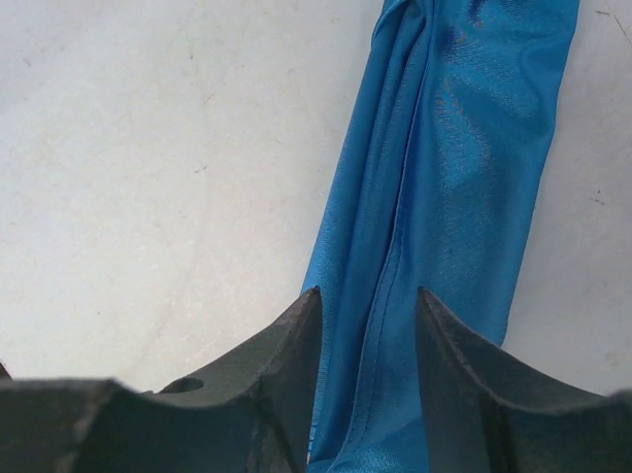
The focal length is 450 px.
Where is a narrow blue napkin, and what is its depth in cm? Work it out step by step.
Pixel: (427, 218)
Edges: (324, 216), (519, 263)
Size in pixels = sqrt((519 - 324)^2 + (263 - 216)^2) = 201 px
Actual size ≈ 8.3 cm
Depth = focal length * actual size / size in pixels = 450 * 8.3 / 201 = 18.6 cm
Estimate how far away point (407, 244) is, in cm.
17.9
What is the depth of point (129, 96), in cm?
19.0
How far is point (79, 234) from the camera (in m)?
0.191
